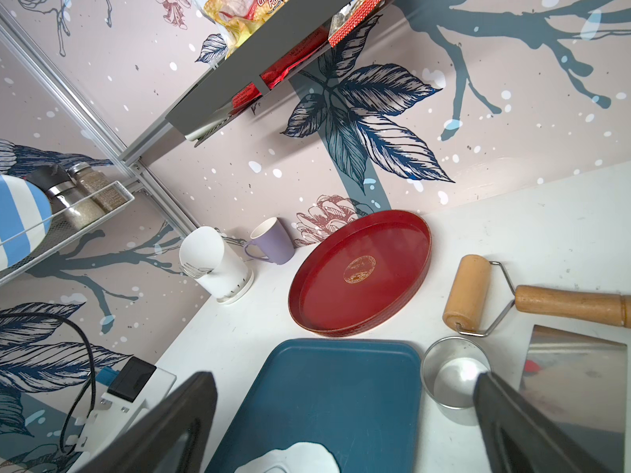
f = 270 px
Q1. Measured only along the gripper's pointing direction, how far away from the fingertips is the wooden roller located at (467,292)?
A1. 19.8 cm

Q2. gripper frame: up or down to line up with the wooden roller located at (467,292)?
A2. Down

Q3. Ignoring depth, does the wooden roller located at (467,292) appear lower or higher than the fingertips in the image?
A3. Higher

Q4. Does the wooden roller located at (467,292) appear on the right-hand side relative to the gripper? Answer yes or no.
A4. Yes

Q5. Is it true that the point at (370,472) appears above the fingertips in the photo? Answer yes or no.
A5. No

